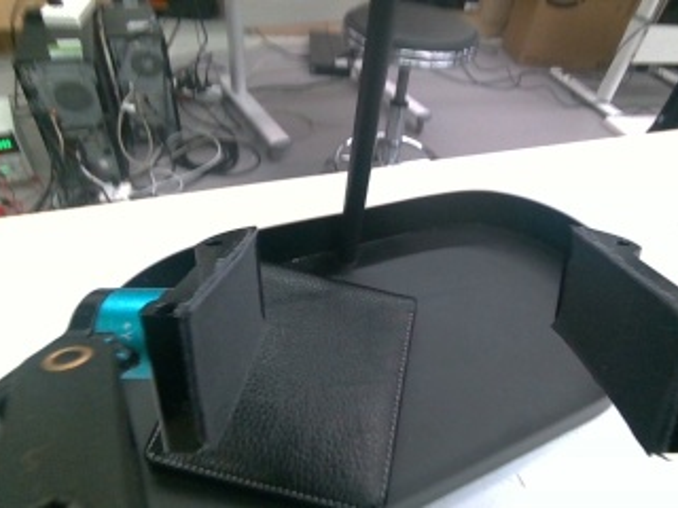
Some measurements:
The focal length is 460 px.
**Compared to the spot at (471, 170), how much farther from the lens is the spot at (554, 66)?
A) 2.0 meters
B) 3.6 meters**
A

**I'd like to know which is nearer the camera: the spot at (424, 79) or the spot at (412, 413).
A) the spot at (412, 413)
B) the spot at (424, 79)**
A

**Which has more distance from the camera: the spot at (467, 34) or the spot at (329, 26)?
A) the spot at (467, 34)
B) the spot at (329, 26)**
B

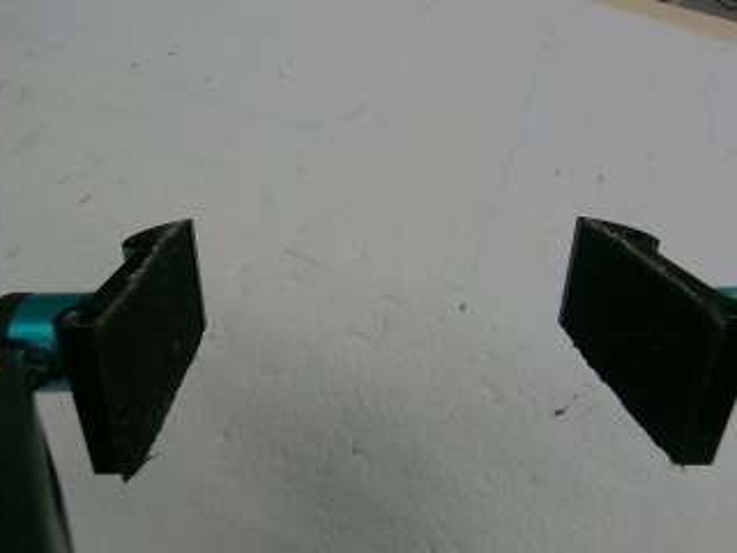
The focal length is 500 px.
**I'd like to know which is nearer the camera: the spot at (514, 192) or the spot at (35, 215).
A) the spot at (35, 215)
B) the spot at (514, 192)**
A

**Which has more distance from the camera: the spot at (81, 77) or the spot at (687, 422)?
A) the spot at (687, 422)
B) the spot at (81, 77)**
B

